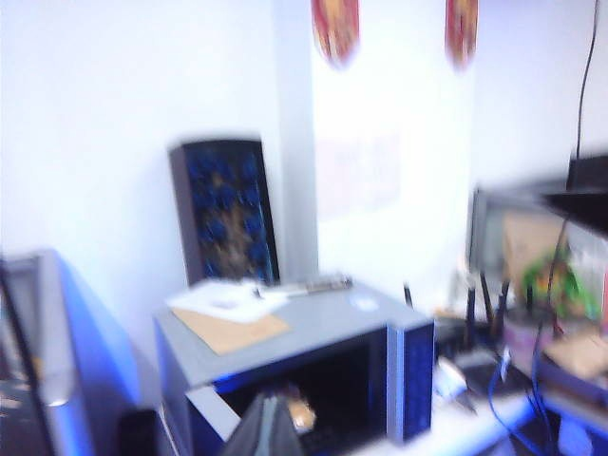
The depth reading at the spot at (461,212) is 1436 millimetres.
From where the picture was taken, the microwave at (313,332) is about 758 millimetres away.
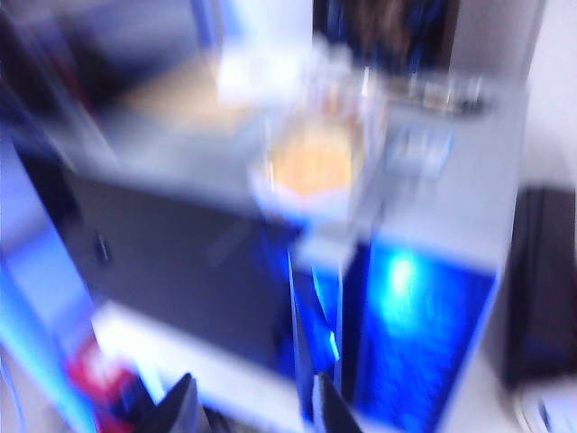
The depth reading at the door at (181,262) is 393 millimetres.
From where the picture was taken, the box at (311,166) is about 263 millimetres away.
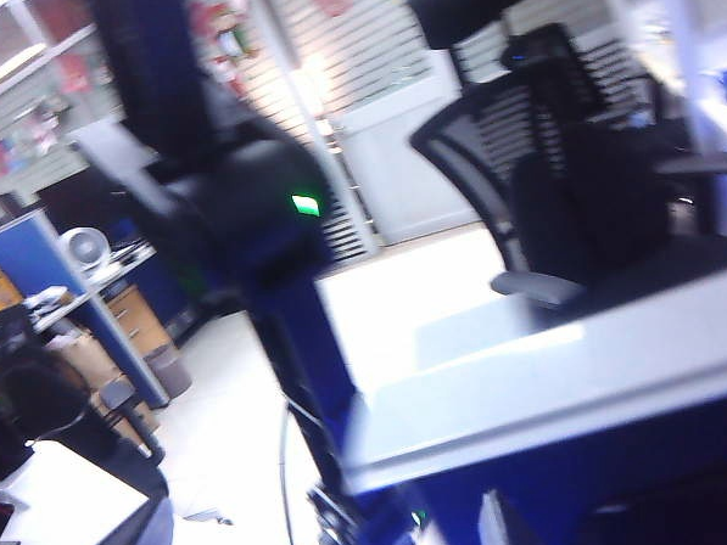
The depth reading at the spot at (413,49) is 2917 millimetres.
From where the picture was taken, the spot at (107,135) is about 316 millimetres away.
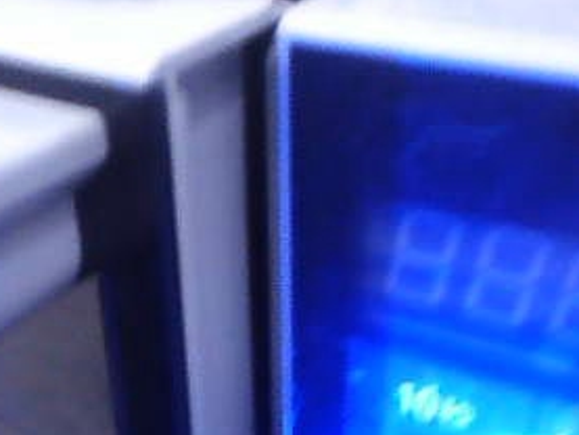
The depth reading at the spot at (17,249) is 107 millimetres.
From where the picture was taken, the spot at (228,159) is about 127 millimetres away.
